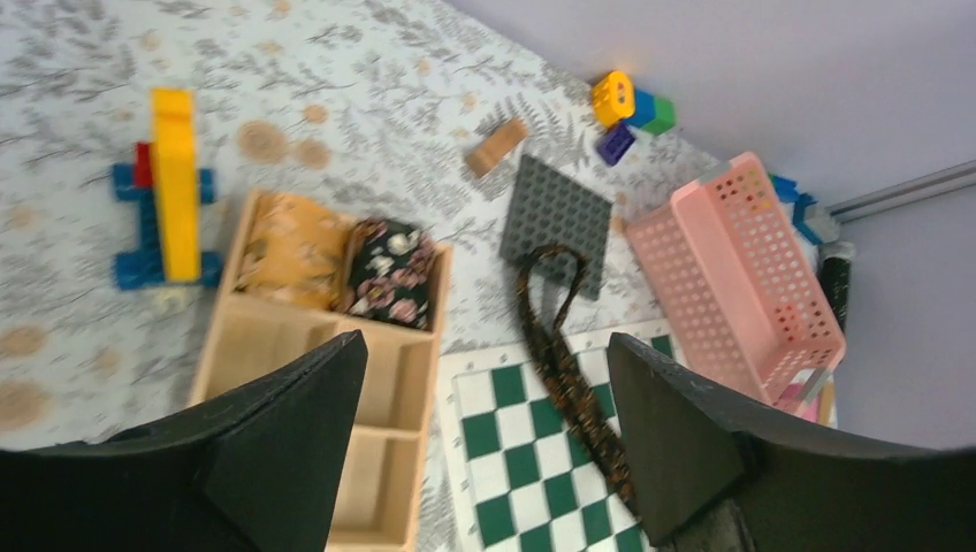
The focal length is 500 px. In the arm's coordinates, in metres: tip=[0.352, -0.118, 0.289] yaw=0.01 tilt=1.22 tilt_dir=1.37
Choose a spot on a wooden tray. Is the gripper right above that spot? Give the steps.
Wooden tray: pixel (262, 334)
Going straight down, the gripper lands at: (300, 394)
Gap right in the image ≈ -0.033 m
Gap up in the image ≈ 0.043 m
Image right, in the arm's axes = (cos(yaw), sin(yaw)) = (cos(0.01), sin(0.01)) = (1.000, 0.010)
Image up, in the arm's axes = (-sin(yaw), cos(yaw)) = (-0.010, 1.000)
Move = gap right · image right + gap up · image up = -0.033 · (1.000, 0.010) + 0.043 · (-0.010, 1.000) = (-0.033, 0.043) m
Goal = tip + move = (0.352, -0.118) + (-0.033, 0.043) = (0.319, -0.075) m
Distance to move = √((-0.033)² + 0.043²) = 0.054 m
Lined up (within 0.02 m)? 0.054 ≥ 0.02, so no
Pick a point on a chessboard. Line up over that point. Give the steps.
Chessboard: pixel (536, 505)
Going straight down, the gripper lands at: (300, 394)
Gap right in the image ≈ 0.220 m
Gap up in the image ≈ -0.092 m
Image right, in the arm's axes = (cos(yaw), sin(yaw)) = (cos(0.01), sin(0.01)) = (1.000, 0.010)
Image up, in the arm's axes = (-sin(yaw), cos(yaw)) = (-0.010, 1.000)
Move = gap right · image right + gap up · image up = 0.220 · (1.000, 0.010) + (-0.092) · (-0.010, 1.000) = (0.221, -0.090) m
Goal = tip + move = (0.352, -0.118) + (0.221, -0.090) = (0.573, -0.208) m
Distance to move = √(0.221² + (-0.090)²) = 0.239 m
Lined up before moving (within 0.02 m)? 0.239 ≥ 0.02, so no
